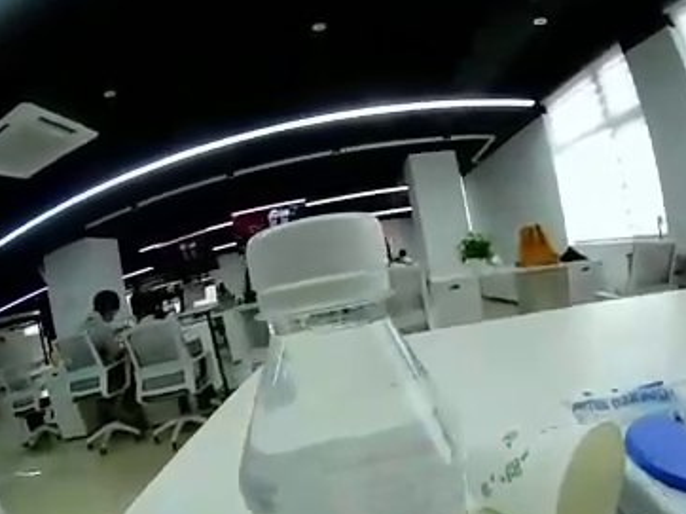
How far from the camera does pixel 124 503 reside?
160.8 centimetres

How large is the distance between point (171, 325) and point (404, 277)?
1741 mm

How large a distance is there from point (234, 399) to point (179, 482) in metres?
0.306

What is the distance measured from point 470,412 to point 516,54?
404.6cm

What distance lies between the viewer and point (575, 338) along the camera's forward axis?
61.9 cm

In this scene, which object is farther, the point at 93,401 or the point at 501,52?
the point at 501,52

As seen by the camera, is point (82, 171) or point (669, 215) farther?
point (82, 171)

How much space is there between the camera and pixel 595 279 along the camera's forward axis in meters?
2.781

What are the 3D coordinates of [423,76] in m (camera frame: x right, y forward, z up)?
(0.762, 3.811, 1.906)

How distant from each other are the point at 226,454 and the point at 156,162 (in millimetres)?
4141

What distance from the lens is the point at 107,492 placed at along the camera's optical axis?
1.747 metres

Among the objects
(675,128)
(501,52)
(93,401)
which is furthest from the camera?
(501,52)

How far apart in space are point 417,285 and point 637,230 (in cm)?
205.2

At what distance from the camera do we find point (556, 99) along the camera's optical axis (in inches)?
153.64

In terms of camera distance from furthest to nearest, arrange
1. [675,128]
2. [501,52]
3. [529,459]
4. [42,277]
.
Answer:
[42,277] → [501,52] → [675,128] → [529,459]

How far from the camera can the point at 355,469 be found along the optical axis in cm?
6.9

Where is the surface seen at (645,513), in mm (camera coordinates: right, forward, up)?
(173, 143, -134)

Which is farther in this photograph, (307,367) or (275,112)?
(275,112)

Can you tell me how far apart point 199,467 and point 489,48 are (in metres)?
4.026

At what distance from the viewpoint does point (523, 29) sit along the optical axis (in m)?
2.983

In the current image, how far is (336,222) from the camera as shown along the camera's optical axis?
0.085 meters

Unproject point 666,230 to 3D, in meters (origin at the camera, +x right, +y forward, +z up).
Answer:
(2.469, 2.395, 0.382)

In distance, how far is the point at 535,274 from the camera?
2936 millimetres
